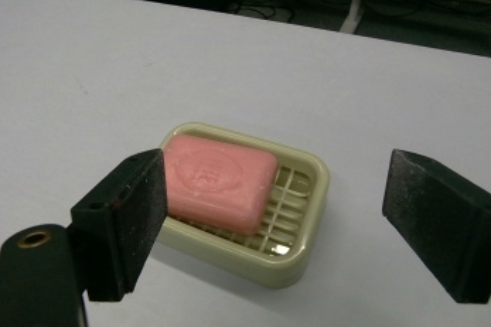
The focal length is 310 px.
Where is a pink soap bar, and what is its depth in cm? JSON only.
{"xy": [220, 174], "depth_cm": 19.0}
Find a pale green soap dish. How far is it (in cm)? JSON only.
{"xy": [266, 256], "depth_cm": 17.0}
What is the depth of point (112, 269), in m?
0.066
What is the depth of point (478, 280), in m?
0.068
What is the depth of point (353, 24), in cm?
146.5
